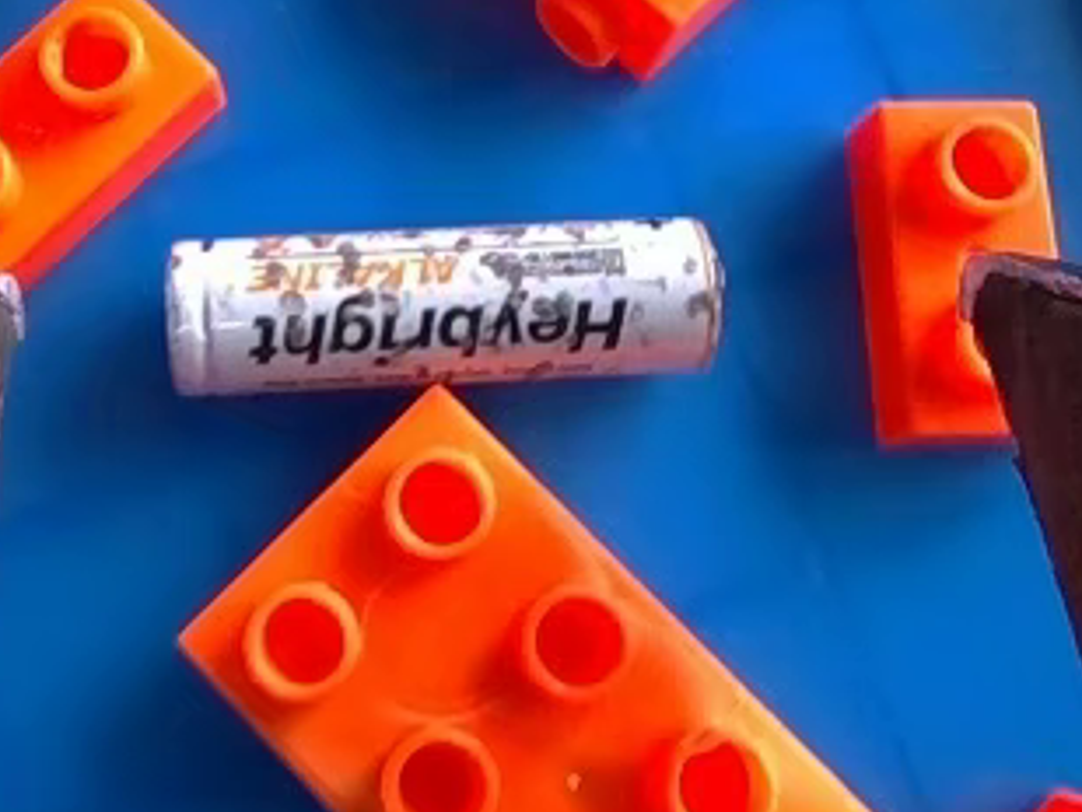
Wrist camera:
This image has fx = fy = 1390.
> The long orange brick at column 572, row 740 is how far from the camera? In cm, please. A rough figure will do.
It's 11 cm away.
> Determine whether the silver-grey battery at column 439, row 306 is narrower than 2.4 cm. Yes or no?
Yes.
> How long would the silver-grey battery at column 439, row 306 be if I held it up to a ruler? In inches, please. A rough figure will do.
Roughly 2 in at its longest.
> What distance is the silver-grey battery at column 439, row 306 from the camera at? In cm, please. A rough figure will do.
12 cm from the camera.
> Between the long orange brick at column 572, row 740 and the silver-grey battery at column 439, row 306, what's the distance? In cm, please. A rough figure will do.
4 cm
